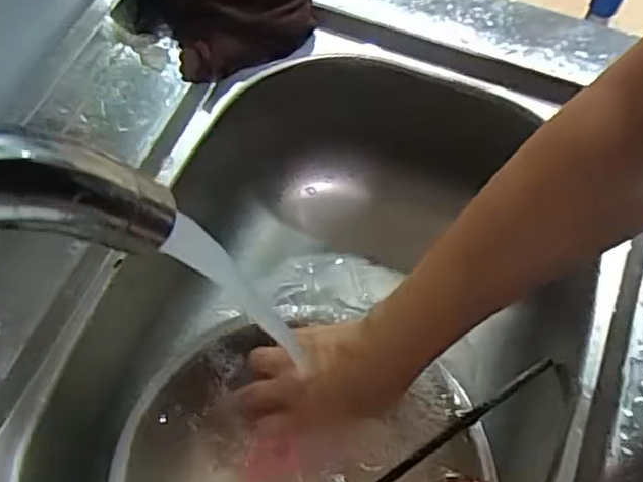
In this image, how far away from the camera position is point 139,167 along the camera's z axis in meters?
0.48

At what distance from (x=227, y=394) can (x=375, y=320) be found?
5.04 inches

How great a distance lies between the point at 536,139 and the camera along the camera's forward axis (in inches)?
13.66

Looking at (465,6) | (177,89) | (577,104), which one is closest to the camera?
(577,104)

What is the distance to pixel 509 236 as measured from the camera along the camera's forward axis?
35.6cm

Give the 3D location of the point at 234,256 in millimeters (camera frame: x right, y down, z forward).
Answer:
(-81, 15, 609)

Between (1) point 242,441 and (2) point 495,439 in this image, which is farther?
(2) point 495,439

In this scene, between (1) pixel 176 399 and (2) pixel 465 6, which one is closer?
(1) pixel 176 399

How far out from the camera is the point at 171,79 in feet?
1.66

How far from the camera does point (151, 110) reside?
1.615 feet

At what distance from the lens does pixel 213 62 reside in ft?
1.69

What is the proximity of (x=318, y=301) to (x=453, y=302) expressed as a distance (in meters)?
0.14

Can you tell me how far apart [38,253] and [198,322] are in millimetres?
169

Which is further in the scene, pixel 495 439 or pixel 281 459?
pixel 495 439

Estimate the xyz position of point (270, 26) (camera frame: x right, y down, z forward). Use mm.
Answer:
(-41, -170, 526)

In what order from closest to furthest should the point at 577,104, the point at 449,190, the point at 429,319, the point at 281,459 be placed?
the point at 577,104, the point at 429,319, the point at 281,459, the point at 449,190

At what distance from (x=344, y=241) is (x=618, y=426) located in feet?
1.01

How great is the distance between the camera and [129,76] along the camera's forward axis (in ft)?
1.63

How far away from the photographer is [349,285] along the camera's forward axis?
61.1 cm

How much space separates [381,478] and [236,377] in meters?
0.12

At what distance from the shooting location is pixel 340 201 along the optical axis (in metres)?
0.63

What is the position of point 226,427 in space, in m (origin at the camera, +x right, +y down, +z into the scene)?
(-0.067, 0.130, 0.455)

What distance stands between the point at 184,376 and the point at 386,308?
16.1cm
